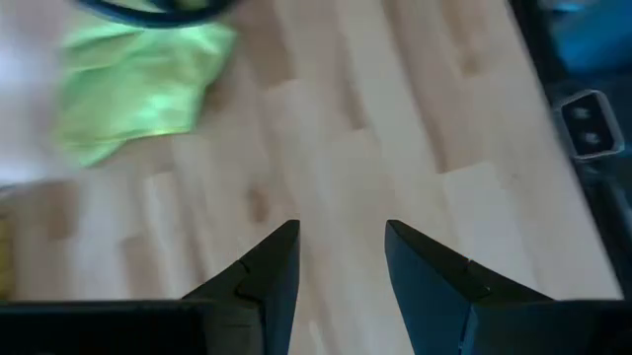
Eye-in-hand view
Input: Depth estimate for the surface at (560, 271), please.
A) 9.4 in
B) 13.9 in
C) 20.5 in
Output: A
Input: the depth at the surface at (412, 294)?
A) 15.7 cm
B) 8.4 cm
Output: B
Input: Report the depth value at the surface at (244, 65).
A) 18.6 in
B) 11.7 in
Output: B
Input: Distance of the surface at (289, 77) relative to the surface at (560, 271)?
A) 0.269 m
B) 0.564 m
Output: A
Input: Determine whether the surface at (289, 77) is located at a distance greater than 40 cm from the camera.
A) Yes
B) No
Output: B
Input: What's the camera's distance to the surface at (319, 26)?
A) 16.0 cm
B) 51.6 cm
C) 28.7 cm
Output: C
